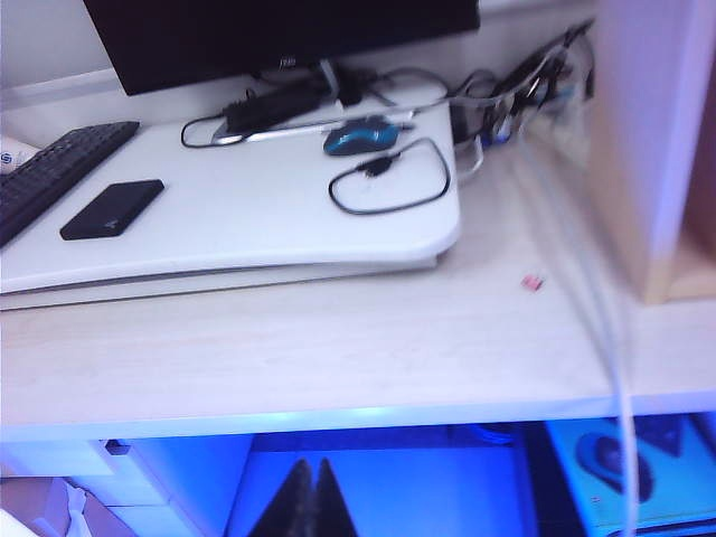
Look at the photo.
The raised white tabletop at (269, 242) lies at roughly 52.0 centimeters from the camera.
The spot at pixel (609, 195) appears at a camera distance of 50.0 centimeters.
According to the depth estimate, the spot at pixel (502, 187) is 63.2 centimeters from the camera.
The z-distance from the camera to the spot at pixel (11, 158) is 92.5 centimeters.
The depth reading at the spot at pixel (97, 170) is 78.9 centimeters.
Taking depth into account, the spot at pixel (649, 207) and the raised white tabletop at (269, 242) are 34.2 centimeters apart.
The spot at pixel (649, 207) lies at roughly 39.7 centimeters from the camera.
